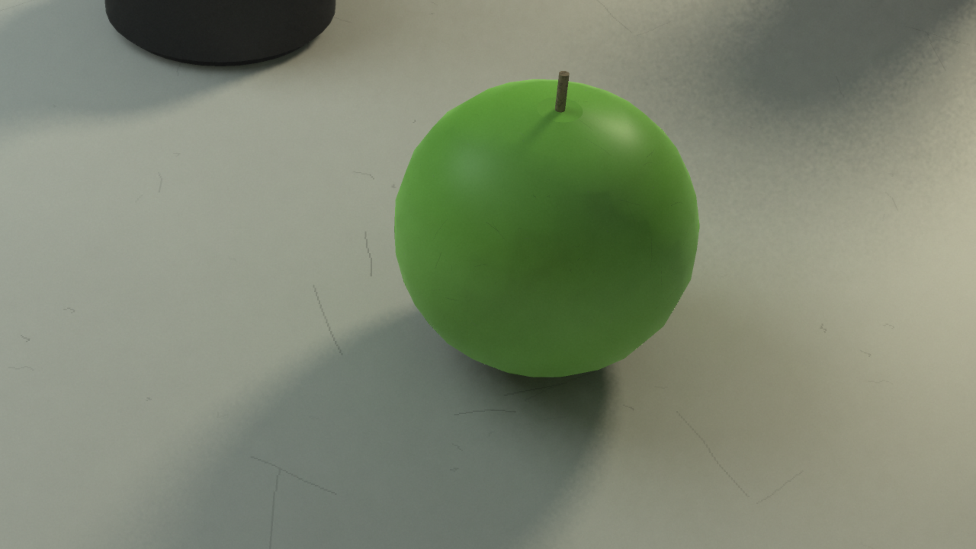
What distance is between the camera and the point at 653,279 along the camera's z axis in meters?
0.367

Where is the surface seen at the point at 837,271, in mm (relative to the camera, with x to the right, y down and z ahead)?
(102, -1, 447)

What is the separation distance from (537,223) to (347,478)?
0.255 feet

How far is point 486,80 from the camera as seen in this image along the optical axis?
517mm

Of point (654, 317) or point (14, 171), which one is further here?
point (14, 171)

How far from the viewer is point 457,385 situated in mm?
398

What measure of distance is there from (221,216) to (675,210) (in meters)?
0.146

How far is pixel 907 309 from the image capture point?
0.436m

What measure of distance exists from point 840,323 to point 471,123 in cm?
12.8

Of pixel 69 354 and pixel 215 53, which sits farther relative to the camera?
pixel 215 53

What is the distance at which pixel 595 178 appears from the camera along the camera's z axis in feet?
1.176

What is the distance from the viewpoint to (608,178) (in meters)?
0.360

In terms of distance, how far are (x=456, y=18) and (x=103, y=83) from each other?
5.05 inches

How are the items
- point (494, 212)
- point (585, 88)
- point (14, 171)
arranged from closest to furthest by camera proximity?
point (494, 212) < point (585, 88) < point (14, 171)

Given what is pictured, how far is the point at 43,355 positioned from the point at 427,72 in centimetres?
17.9

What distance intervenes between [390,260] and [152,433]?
3.63 inches

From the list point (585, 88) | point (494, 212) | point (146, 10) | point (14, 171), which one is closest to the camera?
point (494, 212)

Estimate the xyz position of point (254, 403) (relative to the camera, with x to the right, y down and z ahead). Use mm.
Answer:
(-59, 33, 387)

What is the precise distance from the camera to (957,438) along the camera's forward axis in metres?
0.395

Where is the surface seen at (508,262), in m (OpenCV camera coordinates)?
(0.005, -0.003, 0.357)

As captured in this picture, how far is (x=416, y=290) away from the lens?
37.9 centimetres

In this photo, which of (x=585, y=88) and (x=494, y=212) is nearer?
(x=494, y=212)

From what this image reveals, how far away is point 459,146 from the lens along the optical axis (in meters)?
0.368
